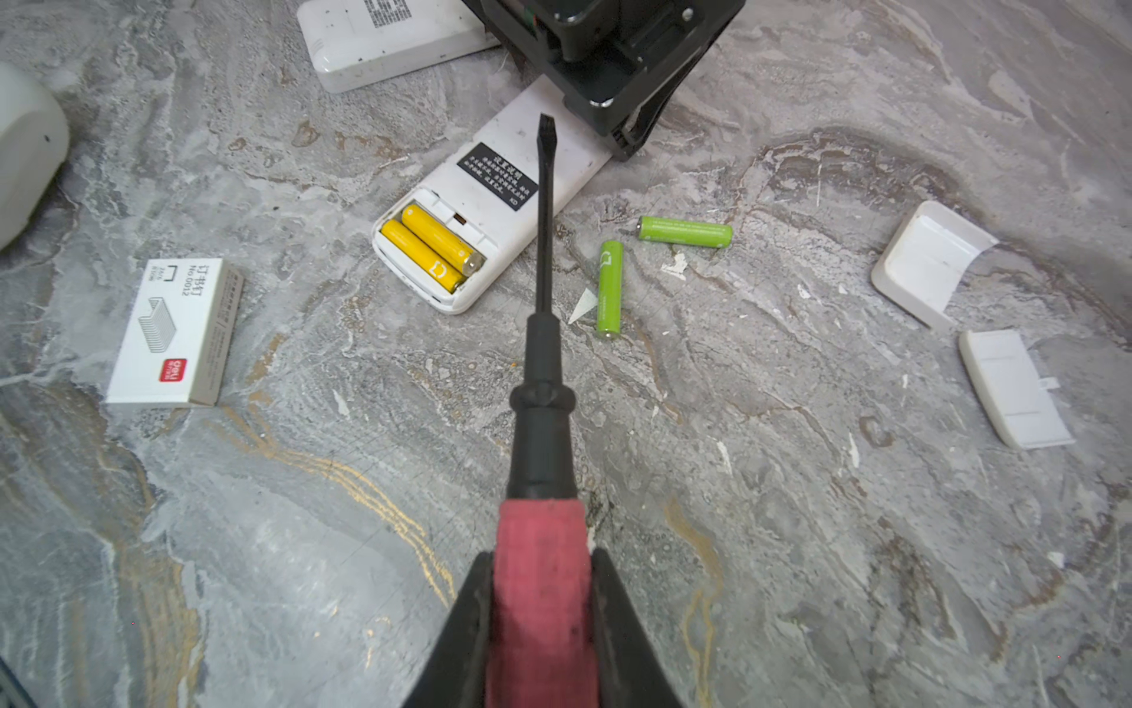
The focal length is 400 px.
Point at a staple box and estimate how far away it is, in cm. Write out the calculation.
Location: (183, 318)
Endpoints: (159, 407), (193, 259)
Span in the image = √((193 − 159)² + (407 − 259)²) = 152 px
Physical span ≈ 5.8 cm
Distance from the camera = focal length × physical span ÷ span in the image = 400 × 5.8 ÷ 152 = 15.3 cm
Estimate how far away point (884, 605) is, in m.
0.146
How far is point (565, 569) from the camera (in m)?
0.078
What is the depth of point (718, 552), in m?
0.150
